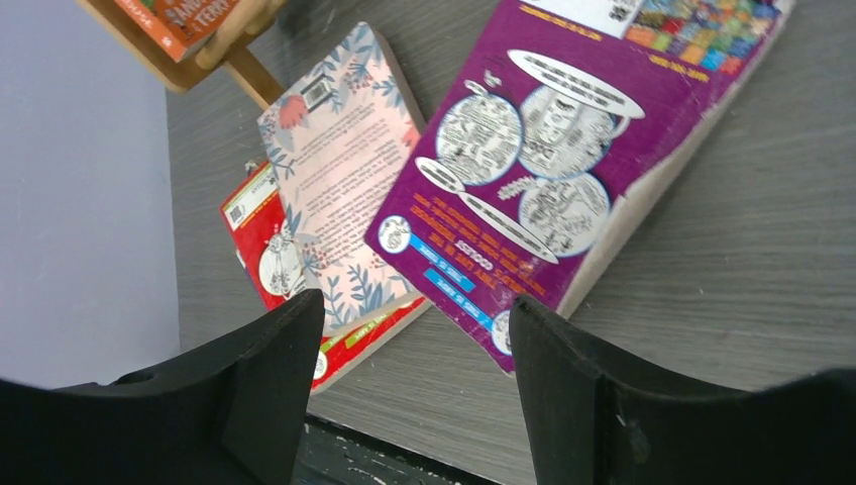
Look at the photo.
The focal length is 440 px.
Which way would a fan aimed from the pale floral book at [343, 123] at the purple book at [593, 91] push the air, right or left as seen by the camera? Right
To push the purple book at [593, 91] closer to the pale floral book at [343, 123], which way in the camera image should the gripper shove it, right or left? Left
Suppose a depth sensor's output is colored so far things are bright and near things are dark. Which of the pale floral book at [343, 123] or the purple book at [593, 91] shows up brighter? The pale floral book
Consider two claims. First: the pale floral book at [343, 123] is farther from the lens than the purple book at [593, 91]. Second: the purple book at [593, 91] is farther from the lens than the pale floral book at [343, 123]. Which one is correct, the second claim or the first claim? The first claim
